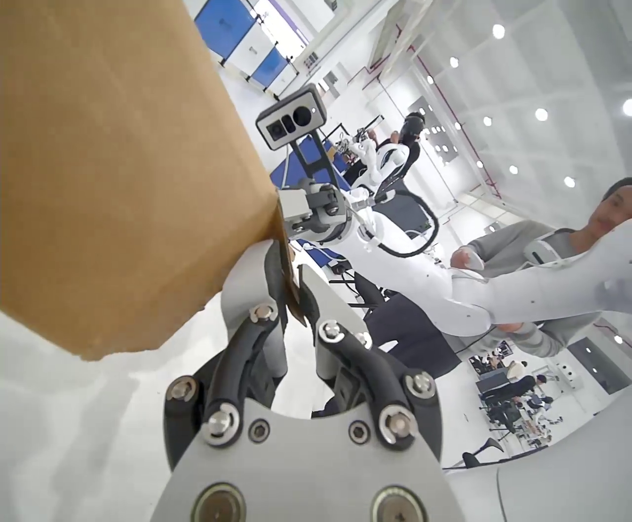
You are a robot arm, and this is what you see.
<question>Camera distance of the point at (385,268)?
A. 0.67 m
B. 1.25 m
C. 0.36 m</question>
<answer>C</answer>
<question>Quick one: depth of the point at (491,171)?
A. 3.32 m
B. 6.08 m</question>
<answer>B</answer>
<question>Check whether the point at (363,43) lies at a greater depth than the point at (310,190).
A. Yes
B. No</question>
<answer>A</answer>
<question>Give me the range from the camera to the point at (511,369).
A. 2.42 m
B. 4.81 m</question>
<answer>B</answer>
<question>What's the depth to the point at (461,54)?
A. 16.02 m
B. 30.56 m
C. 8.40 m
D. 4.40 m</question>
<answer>D</answer>
